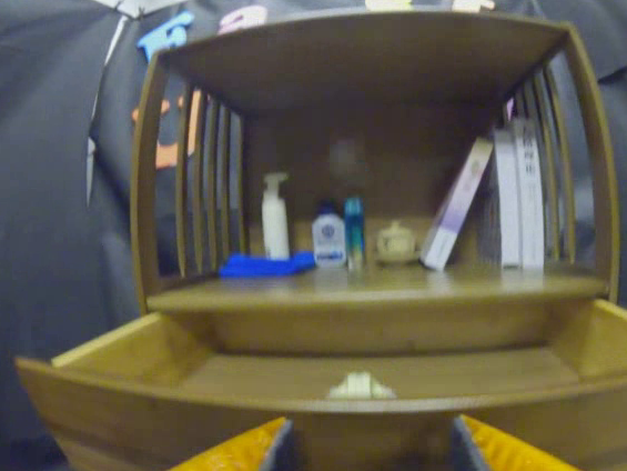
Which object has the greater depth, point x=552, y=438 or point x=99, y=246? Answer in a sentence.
Point x=99, y=246 is further away.
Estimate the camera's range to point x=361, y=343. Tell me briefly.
Looks like 17.3 inches.
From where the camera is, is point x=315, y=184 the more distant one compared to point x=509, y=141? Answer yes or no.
Yes
